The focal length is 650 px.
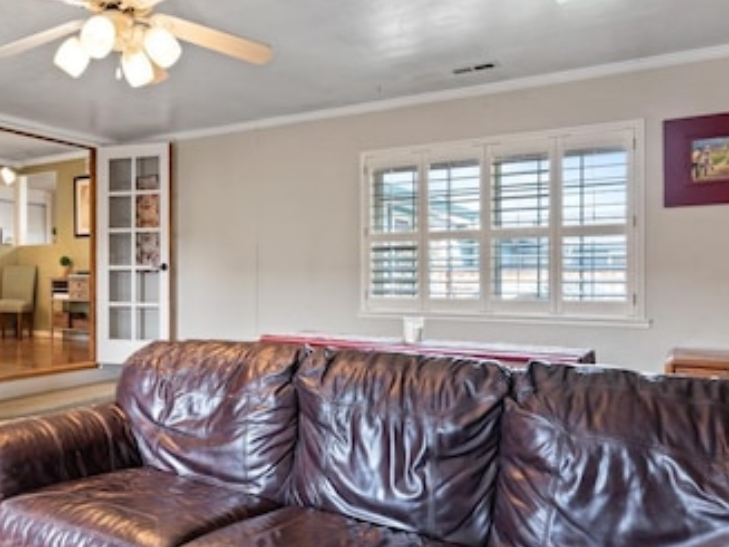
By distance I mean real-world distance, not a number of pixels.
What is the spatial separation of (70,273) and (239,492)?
6998 millimetres

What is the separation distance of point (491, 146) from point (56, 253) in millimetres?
6111

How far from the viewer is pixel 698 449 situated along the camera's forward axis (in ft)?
5.68

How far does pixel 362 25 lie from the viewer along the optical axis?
3646 mm

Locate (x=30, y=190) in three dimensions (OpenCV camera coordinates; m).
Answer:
(-4.78, -1.20, 8.67)

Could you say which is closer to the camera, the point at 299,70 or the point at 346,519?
the point at 346,519

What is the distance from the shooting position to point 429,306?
5.10 meters

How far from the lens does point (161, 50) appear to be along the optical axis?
2.59 meters

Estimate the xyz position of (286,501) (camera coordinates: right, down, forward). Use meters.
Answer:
(-0.26, 0.75, 2.11)

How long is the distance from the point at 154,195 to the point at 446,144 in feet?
9.17

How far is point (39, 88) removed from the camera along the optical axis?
174 inches

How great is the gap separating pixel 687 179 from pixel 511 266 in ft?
3.76

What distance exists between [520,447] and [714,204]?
3137 millimetres

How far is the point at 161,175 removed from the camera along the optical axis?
6.01 metres

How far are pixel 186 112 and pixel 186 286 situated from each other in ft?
5.38

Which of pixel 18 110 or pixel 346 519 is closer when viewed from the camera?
pixel 346 519

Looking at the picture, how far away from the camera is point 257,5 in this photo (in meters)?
3.28

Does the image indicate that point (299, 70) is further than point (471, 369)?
Yes

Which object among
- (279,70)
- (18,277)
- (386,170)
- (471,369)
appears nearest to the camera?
(471,369)

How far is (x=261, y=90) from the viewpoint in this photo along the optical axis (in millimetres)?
4785

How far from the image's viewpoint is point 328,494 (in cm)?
205

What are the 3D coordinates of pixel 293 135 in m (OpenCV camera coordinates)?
(-0.64, -1.18, 5.59)

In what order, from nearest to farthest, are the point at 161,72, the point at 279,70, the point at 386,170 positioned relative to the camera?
the point at 161,72, the point at 279,70, the point at 386,170
